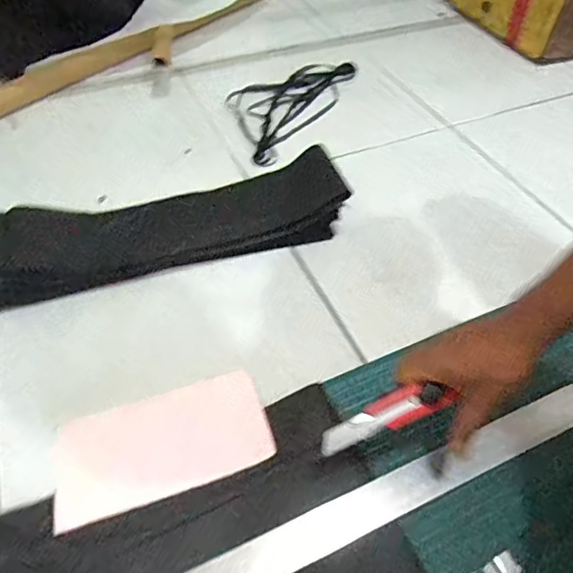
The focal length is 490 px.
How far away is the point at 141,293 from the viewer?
24.32 inches

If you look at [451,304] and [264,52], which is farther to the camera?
[264,52]

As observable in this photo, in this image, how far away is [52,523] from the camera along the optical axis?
45.4 cm

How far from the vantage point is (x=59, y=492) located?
47.3 cm

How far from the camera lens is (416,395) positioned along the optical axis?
442 mm

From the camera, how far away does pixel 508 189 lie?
0.775 meters

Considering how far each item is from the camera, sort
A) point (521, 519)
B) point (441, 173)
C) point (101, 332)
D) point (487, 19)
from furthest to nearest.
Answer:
1. point (487, 19)
2. point (441, 173)
3. point (101, 332)
4. point (521, 519)

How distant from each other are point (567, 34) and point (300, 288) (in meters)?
0.894

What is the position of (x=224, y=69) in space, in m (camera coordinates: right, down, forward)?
(-0.132, -0.463, 1.031)

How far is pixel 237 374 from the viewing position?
552 mm

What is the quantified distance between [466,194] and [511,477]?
1.437 ft

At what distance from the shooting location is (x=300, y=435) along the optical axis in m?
0.506

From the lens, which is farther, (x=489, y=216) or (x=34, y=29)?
(x=34, y=29)

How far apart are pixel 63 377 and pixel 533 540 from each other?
508 mm

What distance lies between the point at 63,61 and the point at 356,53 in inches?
22.89

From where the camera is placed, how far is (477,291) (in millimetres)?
652

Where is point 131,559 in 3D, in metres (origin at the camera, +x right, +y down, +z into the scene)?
(-0.136, 0.240, 0.435)

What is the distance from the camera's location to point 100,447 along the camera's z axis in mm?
507

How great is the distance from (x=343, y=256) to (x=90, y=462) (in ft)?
1.290

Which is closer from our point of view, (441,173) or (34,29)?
(441,173)

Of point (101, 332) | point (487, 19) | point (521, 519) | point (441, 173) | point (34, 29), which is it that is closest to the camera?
point (521, 519)

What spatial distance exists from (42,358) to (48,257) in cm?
13.3

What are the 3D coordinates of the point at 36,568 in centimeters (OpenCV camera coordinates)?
(-21.7, 24.4, 43.1)
